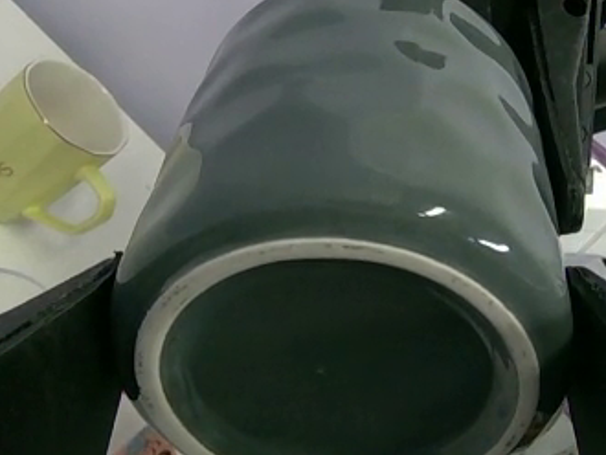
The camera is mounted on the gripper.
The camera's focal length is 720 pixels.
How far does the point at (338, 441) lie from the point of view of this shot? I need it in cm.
approx. 13.7 centimetres
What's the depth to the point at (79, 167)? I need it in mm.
approx. 511 millimetres
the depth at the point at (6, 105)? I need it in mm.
approx. 492 millimetres
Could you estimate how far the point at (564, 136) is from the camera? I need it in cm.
approx. 16.8 centimetres
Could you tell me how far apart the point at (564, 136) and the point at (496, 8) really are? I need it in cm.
approx. 5.6 centimetres
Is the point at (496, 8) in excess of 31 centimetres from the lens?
nope
